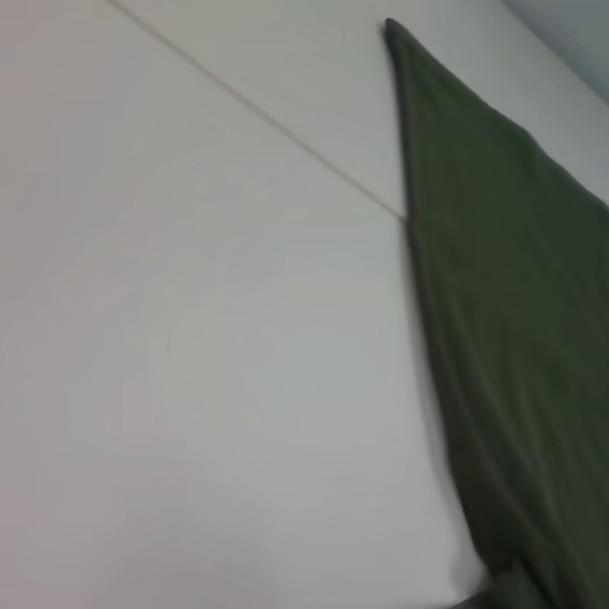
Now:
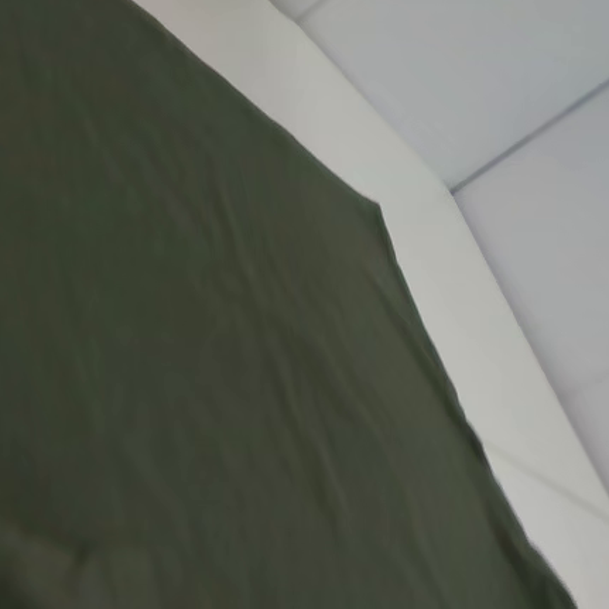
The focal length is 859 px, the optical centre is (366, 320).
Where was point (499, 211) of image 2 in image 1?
out of view
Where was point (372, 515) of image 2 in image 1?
out of view
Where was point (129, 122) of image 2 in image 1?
[601, 293]
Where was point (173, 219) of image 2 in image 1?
out of view
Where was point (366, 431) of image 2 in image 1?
out of view
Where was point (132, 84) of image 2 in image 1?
[597, 261]
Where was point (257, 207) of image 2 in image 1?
out of view
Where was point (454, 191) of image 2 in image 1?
out of view
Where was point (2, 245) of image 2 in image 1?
[548, 396]
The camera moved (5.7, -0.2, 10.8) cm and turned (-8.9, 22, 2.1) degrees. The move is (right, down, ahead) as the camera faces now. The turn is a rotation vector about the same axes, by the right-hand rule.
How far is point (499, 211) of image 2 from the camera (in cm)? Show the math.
Match in image 1: out of view, so can't triangulate
Depth by eye ≈ 127.0 cm
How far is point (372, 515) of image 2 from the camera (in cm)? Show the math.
Match in image 1: out of view, so can't triangulate
Depth by eye ≈ 44.7 cm
